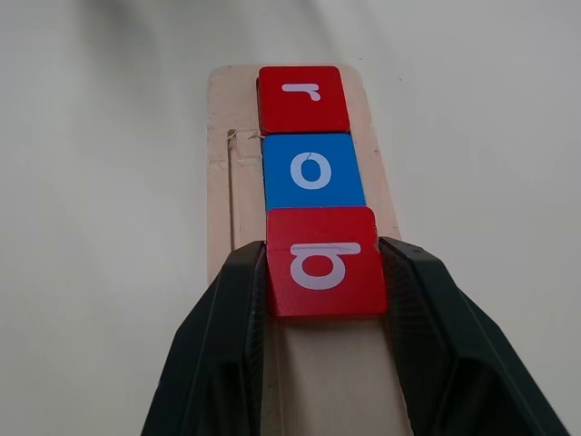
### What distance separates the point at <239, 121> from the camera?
13.5 centimeters.

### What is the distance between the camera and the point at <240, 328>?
6.4 centimeters.

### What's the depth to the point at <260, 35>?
17.7 centimeters.

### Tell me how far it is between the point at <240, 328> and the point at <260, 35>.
15.8 centimeters.

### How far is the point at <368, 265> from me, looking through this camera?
9.2 centimeters.

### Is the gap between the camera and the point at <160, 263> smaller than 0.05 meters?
No.

